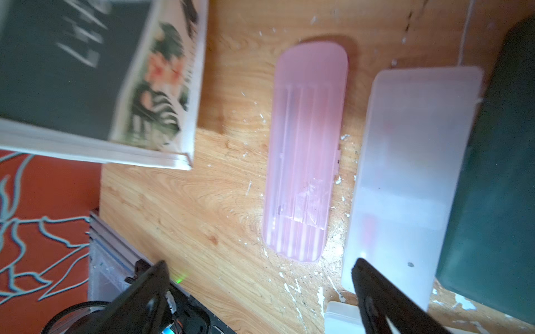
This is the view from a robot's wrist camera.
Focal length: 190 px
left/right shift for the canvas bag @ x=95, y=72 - left by 135 mm
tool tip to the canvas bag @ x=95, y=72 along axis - 100 mm
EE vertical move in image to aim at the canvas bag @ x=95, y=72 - up
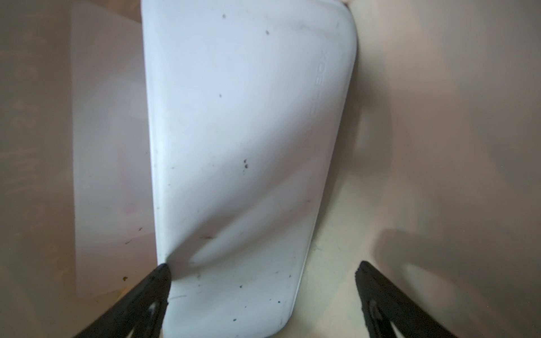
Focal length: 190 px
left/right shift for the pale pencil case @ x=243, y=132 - left by 10 mm
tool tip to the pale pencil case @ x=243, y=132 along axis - 17 mm
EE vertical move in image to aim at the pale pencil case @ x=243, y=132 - up
